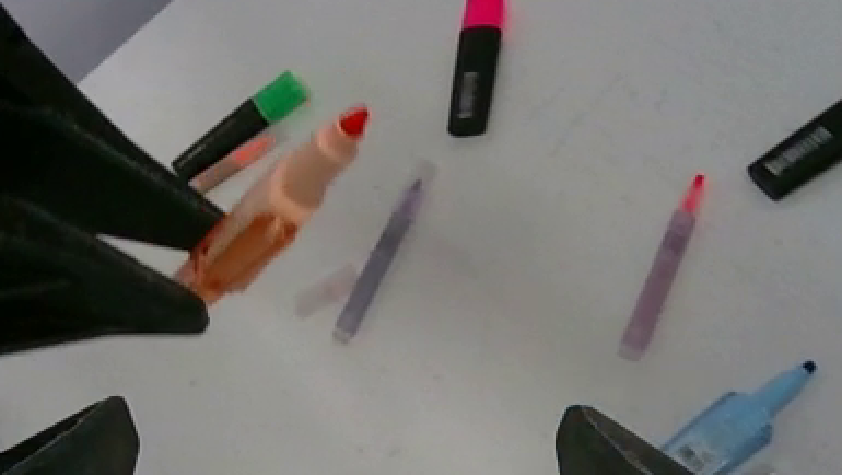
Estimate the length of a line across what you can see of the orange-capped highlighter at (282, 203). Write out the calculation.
Actual size ≈ 1.4 cm
Edges: (259, 182), (302, 222)
Size in the image = √((302 − 259)² + (222 − 182)²) = 59 px
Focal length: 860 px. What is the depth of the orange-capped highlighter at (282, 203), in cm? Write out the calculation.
Depth = focal length × actual size ÷ size in the image = 860 × 1.4 ÷ 59 = 20.4 cm
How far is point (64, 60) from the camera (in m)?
0.73
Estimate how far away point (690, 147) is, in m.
0.46
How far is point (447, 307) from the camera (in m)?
0.47
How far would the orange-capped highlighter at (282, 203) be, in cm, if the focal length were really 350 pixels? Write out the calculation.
Depth = focal length × actual size ÷ size in the image = 350 × 1.4 ÷ 59 = 8.3 cm
